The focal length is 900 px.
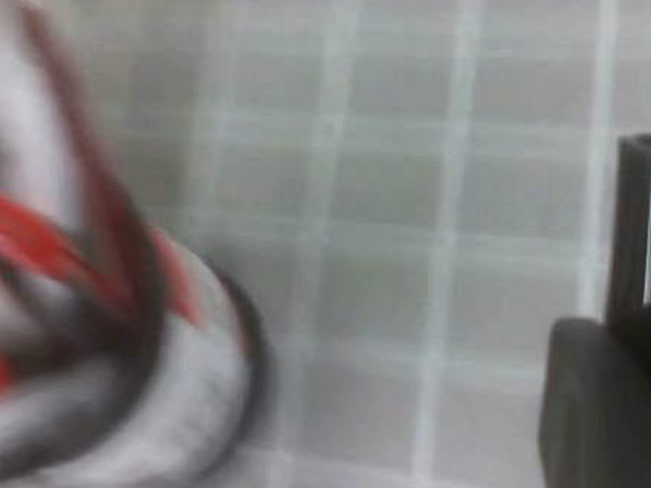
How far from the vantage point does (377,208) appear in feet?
1.095

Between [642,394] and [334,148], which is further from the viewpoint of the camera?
[334,148]

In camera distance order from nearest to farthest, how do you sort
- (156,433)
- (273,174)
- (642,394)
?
1. (642,394)
2. (156,433)
3. (273,174)

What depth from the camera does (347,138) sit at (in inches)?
13.55

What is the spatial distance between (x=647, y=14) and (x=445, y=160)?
0.087 m

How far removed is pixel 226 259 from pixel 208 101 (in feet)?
0.223

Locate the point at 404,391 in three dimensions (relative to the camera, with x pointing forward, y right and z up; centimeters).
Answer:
(31.3, 2.7, -5.1)

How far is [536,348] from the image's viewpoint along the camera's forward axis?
304 millimetres

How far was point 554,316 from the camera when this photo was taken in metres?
0.304

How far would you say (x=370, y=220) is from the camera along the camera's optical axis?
0.333 metres

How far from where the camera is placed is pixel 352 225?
335 mm

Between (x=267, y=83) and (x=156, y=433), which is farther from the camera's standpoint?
(x=267, y=83)

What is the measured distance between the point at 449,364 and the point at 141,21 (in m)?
0.197

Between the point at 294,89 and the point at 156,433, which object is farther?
the point at 294,89

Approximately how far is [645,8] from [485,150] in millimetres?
75

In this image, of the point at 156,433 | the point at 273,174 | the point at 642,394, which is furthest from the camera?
the point at 273,174

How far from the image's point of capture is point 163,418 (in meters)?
0.271

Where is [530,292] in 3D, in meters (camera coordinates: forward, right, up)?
(0.308, 0.070, -0.016)

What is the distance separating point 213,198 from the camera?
1.167 feet

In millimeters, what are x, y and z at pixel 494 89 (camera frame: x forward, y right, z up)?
(331, 62, 57)

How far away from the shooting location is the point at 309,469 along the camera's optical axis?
0.316 metres

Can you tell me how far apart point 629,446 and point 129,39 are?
13.31 inches

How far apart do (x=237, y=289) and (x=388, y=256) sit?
0.057 m
